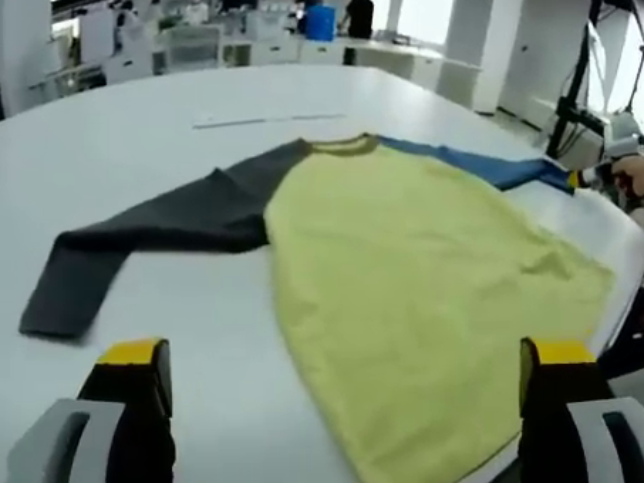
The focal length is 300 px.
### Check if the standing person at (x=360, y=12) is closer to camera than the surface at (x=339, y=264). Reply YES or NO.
NO.

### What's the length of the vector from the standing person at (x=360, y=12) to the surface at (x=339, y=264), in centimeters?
496.0 centimeters.

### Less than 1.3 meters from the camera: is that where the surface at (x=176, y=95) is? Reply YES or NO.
YES.

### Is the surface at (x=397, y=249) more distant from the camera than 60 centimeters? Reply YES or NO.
NO.

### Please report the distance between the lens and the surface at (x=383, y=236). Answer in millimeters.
289 millimeters.

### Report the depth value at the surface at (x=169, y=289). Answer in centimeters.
22.1 centimeters.

